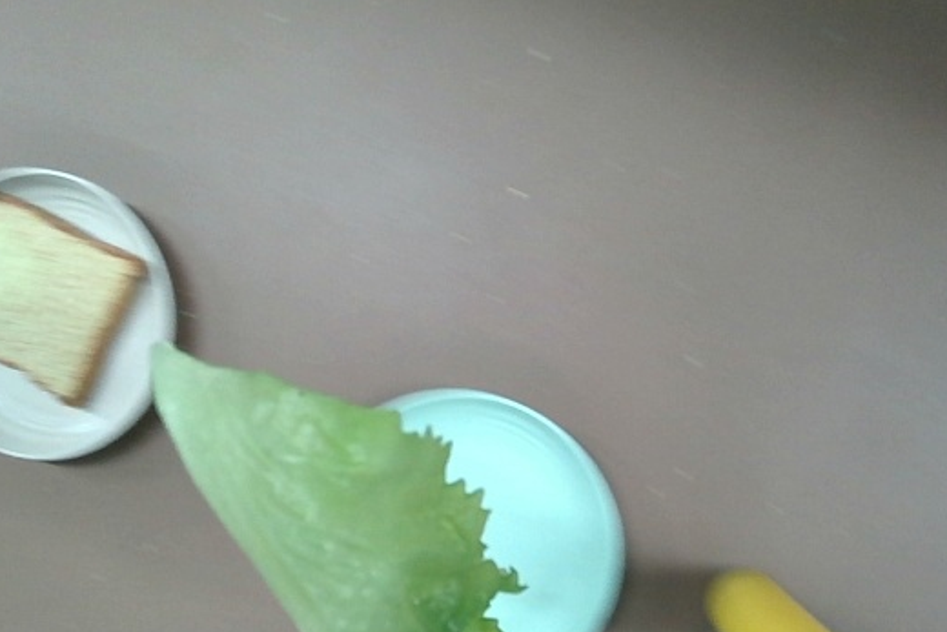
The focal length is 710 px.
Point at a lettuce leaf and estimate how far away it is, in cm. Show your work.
Location: (334, 498)
Endpoints: (270, 587), (454, 483)
Apparent size = √((454 − 270)² + (587 − 483)²) = 211 px
True size ≈ 4.1 cm
Depth = focal length × true size ÷ apparent size = 710 × 4.1 ÷ 211 = 13.8 cm
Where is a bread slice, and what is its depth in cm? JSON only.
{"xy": [22, 286], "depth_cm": 47.5}
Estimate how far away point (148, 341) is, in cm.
48.7
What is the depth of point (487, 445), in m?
0.460
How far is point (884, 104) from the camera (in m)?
0.419
